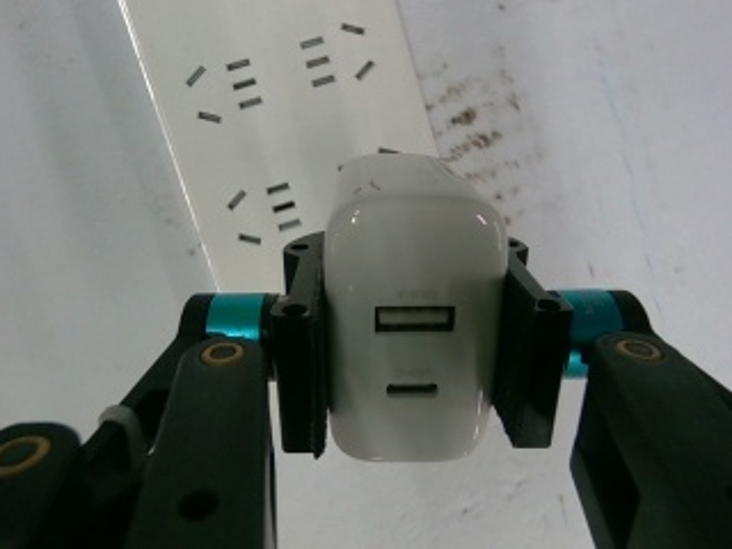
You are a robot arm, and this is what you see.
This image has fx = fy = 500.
- the point at (586, 191) camera depth: 21cm
- the point at (442, 62) depth from viewpoint: 20cm
- foreground pick, the white charger @ (412, 332) vs the point at (257, 390): the point at (257, 390)
- the point at (488, 236) depth (from camera): 9cm
- distance camera to the point at (707, 360): 22cm
- distance camera to the point at (577, 513): 22cm
- the white charger @ (412, 332) distance from the point at (257, 390): 4cm
- range to the point at (113, 232): 19cm
